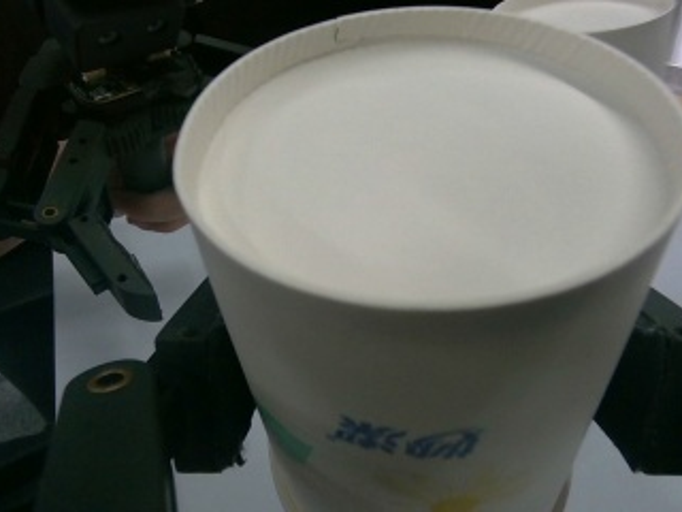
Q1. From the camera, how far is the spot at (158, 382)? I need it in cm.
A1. 6.8 cm.

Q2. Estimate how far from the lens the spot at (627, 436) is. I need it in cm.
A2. 7.2 cm.

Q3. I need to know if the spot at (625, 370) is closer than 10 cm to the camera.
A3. Yes.

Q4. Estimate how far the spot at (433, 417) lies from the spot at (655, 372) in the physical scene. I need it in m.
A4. 0.041 m.

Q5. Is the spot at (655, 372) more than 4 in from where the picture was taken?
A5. No.

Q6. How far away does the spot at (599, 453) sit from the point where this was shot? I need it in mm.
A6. 204 mm.

